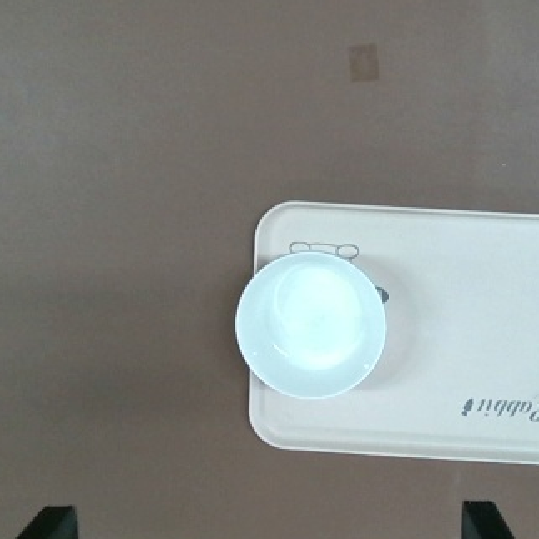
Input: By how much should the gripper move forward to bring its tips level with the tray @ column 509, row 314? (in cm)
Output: 39.5
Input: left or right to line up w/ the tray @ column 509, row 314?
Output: right
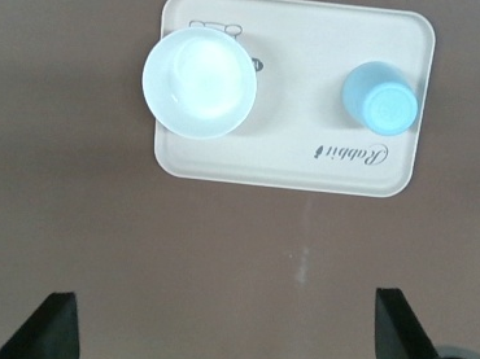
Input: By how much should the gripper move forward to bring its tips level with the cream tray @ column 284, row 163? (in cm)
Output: 43.4
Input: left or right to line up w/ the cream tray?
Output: right
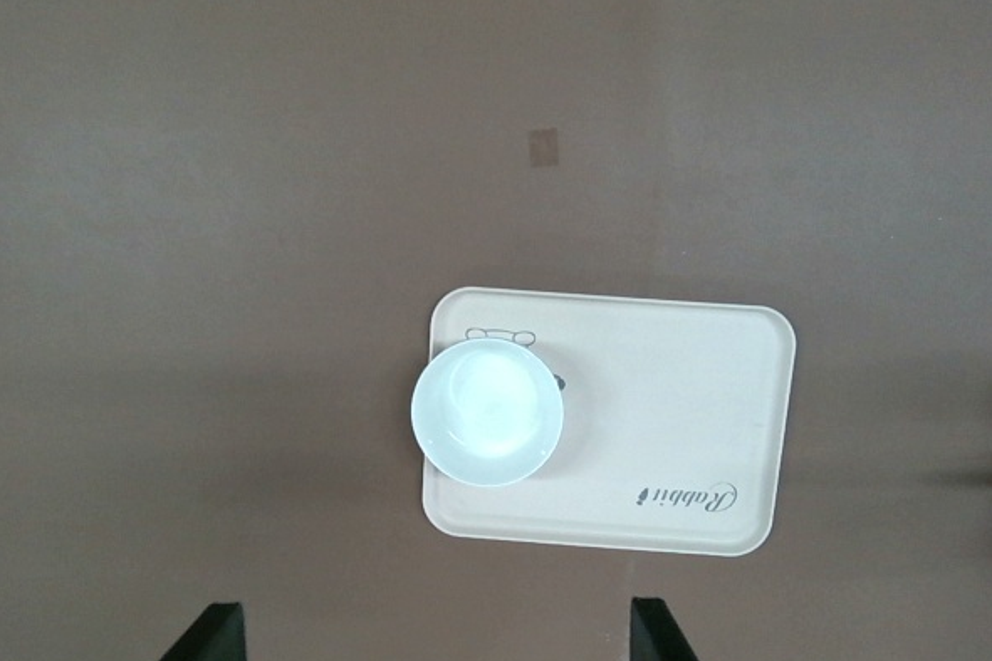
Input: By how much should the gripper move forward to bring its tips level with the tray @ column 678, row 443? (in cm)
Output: 39.7
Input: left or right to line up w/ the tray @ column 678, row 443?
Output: right
